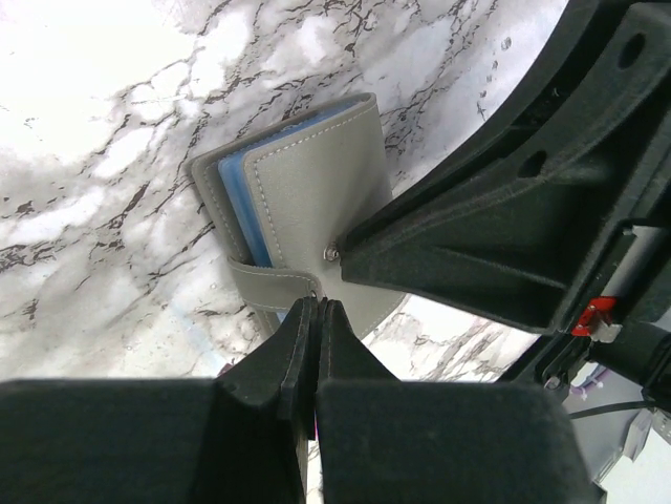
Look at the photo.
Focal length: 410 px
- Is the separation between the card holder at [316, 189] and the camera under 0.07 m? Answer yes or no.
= No.
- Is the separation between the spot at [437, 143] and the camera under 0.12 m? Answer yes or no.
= No.
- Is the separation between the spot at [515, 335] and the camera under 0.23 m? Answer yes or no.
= No.
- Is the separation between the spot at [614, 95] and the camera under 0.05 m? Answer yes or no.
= No.
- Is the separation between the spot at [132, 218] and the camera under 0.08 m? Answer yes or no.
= No.
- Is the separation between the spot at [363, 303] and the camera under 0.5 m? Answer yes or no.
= Yes.
